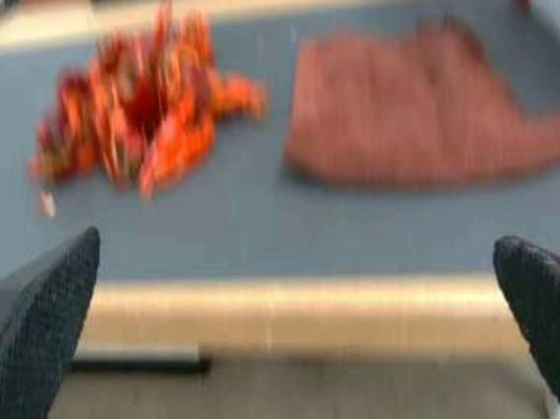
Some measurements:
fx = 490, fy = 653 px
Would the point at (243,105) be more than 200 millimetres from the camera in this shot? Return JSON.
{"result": true}
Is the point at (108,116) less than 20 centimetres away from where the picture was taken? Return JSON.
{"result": false}
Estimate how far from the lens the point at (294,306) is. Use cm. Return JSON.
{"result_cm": 22.9}
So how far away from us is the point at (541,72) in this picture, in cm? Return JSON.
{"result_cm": 36.9}
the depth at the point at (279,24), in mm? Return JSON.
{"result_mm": 540}
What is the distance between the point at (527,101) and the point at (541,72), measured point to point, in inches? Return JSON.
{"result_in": 1.7}
